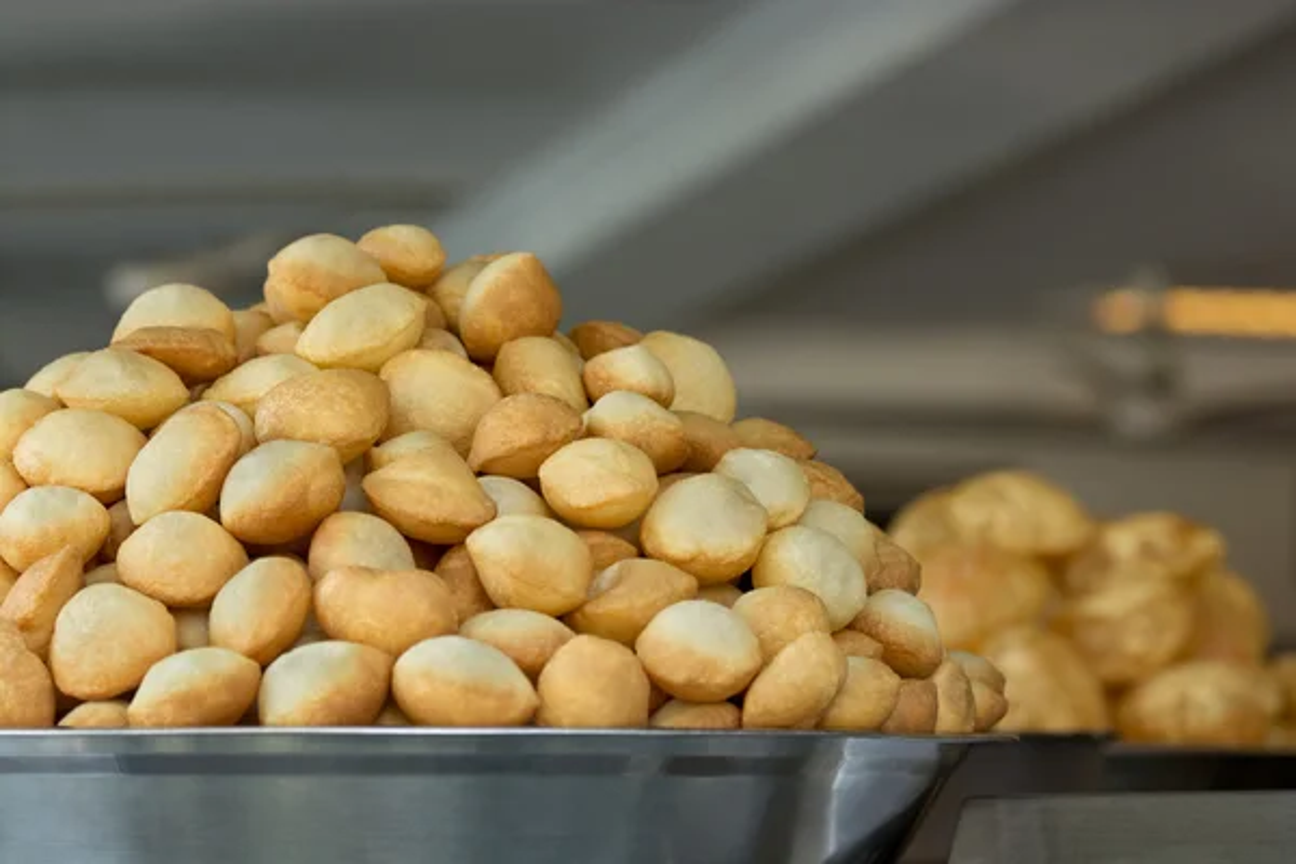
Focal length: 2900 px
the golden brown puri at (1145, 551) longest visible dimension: 0.1 m
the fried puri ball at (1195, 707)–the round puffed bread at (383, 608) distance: 0.9 m
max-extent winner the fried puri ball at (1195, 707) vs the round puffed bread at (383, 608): The fried puri ball
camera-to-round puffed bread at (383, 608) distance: 1.1 m
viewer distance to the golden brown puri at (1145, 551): 1.9 m
